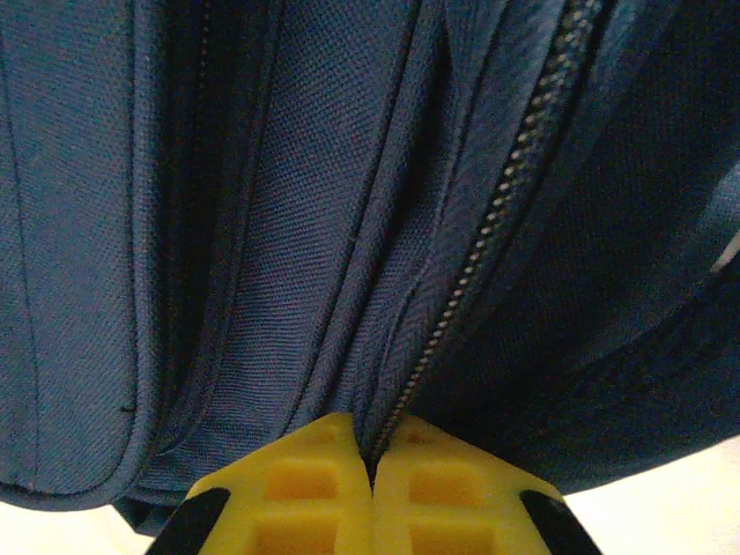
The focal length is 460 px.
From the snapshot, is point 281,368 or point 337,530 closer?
point 337,530

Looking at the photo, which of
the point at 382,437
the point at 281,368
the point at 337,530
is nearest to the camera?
the point at 337,530

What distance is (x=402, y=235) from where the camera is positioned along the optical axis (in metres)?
0.08

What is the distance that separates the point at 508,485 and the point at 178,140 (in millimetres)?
74

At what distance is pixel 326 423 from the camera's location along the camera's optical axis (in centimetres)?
8.5

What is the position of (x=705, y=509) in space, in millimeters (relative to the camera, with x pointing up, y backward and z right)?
(-73, -142, 107)

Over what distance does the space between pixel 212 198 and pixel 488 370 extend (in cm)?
6.5

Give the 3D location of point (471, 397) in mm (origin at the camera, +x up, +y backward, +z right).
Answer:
(-26, -97, 22)

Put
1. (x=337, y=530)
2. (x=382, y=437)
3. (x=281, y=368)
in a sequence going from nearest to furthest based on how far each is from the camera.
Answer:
(x=337, y=530)
(x=382, y=437)
(x=281, y=368)

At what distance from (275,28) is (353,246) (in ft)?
0.12

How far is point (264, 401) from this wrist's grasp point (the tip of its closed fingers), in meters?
0.03

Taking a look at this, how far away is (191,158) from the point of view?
0.259 ft

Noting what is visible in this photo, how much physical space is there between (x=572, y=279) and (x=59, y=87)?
94mm

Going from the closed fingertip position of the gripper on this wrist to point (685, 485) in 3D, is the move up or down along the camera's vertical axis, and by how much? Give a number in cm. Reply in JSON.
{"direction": "down", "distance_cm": 3.2}

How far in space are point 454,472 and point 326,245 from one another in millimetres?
45

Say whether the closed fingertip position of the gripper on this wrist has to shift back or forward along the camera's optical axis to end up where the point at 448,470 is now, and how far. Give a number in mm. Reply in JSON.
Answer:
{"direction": "back", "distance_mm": 23}

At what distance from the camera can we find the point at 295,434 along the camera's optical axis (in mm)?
81

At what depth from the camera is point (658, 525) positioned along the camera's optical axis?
0.15 meters

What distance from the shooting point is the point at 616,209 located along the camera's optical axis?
0.08 meters

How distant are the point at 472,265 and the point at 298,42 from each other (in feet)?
0.15

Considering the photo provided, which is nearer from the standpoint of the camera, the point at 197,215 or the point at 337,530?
the point at 337,530

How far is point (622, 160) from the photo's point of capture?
0.08 metres

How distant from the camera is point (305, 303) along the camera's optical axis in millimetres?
92

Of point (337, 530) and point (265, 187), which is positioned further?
point (265, 187)

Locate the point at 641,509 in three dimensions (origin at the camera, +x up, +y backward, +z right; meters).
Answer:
(-0.079, -0.153, 0.093)

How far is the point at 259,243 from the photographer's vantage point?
3.58 inches

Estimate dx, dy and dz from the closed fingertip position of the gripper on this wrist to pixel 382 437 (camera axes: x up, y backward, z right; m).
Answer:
(0.007, 0.017, 0.001)
